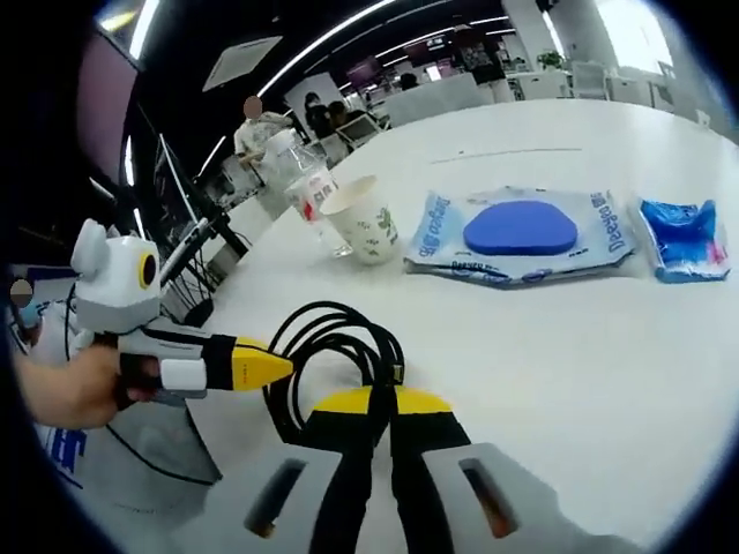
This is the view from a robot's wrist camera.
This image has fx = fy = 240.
Question: If the arm must approach the white cap at <283, 141> from the side without crossing over the blue-and-white wipes packet at <437, 251> in the image, should it come from the left or right?
Answer: left

Question: With image rows numbered from the top starting at zero, is the row number of the blue-and-white wipes packet at <437, 251> larger than that of the white cap at <283, 141>?
Answer: yes

Question: In a left-right flipped copy of this picture, which side would the blue-and-white wipes packet at <437, 251> be on relative to the white cap at <283, 141>, left or right?
Answer: left

